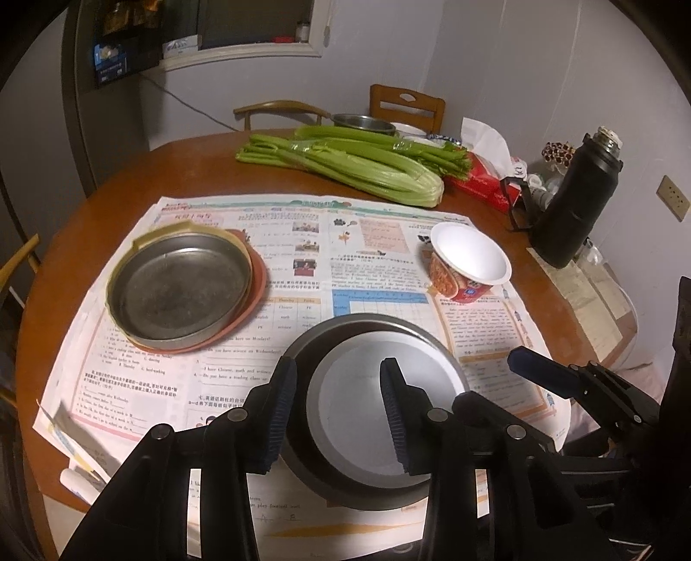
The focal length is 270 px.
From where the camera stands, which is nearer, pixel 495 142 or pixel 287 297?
pixel 287 297

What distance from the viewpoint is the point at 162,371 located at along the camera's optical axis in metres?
0.191

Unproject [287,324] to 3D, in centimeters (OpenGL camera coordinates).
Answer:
(-4.9, -2.7, -24.2)

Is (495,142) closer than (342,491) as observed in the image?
No

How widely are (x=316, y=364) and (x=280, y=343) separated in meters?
0.064

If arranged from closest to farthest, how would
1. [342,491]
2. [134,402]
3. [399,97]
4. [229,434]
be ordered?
[229,434]
[342,491]
[134,402]
[399,97]

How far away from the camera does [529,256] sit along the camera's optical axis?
0.397 meters

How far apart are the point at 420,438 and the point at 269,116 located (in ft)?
4.867

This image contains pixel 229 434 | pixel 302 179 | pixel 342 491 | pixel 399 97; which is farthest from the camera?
pixel 399 97

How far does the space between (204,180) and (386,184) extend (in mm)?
324

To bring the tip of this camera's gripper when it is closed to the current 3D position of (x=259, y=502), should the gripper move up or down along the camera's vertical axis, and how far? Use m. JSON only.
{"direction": "down", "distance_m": 0.114}

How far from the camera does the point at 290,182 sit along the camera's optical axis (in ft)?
1.386

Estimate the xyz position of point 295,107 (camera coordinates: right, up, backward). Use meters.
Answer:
(-0.224, 0.922, -1.057)

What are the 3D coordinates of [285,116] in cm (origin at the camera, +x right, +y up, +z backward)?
(-29.0, 93.3, -114.0)

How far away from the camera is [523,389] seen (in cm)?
22.6

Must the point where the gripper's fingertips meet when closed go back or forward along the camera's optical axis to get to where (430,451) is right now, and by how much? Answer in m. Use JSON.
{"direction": "back", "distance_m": 0.064}

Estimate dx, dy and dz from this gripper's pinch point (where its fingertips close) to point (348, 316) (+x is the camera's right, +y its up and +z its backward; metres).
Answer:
(0.006, 0.018, -0.074)

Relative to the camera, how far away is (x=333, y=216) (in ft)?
1.192

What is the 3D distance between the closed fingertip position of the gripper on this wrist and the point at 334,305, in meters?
0.137

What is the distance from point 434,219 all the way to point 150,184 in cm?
53.3

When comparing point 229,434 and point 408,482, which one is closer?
point 229,434

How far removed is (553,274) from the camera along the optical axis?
0.379m

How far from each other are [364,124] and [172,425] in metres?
0.738

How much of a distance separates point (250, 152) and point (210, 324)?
422 millimetres

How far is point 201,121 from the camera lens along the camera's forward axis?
102.1 centimetres

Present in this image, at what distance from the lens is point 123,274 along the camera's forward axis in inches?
7.80

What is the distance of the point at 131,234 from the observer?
0.297m
